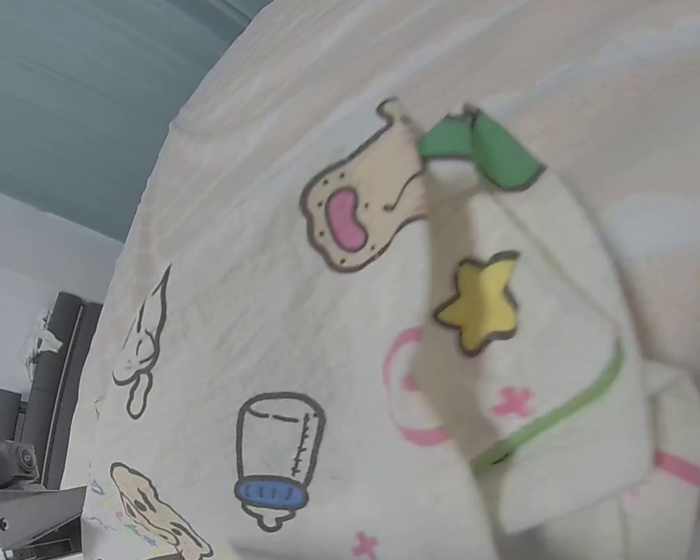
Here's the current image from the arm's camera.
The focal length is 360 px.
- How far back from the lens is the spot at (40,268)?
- Roughly 1.76 meters from the viewpoint.
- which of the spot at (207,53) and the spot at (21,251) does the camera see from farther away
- That would be the spot at (21,251).
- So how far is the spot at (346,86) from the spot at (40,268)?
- The distance is about 2.35 meters.
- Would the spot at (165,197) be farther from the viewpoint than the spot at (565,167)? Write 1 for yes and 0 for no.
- 1
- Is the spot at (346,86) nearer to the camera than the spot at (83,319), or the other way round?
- The spot at (346,86) is closest.
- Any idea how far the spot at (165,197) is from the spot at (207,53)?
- Close to 1.09 meters.
